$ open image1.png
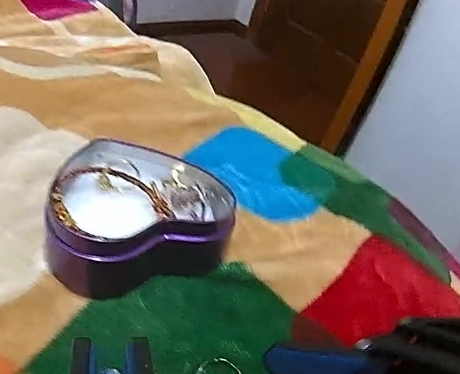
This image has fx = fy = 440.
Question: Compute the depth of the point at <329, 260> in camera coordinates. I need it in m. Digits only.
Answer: 0.265

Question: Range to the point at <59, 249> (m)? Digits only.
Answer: 0.191

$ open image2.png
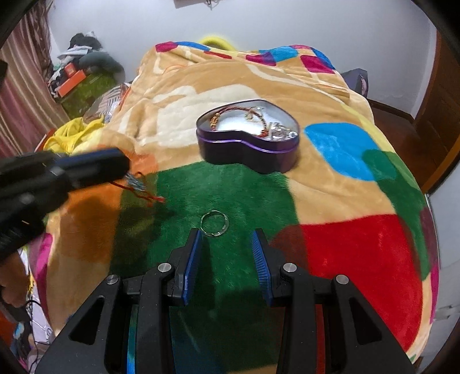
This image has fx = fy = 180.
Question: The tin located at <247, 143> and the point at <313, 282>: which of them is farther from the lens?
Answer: tin located at <247, 143>

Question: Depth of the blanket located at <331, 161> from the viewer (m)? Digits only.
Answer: 0.156

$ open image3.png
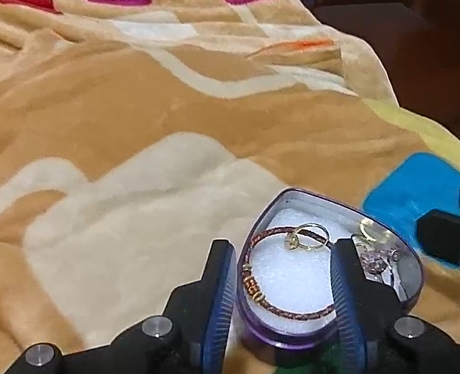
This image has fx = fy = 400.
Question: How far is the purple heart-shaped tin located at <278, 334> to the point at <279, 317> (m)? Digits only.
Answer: 0.014

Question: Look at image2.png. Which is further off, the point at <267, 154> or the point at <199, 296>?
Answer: point at <267, 154>

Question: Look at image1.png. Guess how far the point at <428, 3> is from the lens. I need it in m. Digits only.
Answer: 1.036

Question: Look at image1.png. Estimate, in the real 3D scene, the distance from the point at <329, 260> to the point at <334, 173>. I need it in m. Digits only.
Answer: 0.129

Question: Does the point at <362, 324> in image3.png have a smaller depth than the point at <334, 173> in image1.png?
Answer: Yes

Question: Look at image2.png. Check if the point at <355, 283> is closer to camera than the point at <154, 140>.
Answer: Yes

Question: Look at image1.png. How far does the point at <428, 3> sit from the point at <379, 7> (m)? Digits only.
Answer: 0.727

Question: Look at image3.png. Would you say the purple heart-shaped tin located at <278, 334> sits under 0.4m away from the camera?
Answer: Yes

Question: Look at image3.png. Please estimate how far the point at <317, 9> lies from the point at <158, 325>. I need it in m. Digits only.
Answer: 1.930

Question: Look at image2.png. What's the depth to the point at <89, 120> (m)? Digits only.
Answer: 0.784

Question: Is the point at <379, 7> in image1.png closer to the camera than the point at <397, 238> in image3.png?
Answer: No

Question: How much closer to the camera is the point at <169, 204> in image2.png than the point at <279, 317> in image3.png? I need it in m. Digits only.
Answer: 0.033

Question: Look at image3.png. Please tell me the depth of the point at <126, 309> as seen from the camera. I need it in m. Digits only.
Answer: 0.209

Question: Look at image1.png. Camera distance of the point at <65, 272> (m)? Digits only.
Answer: 0.196

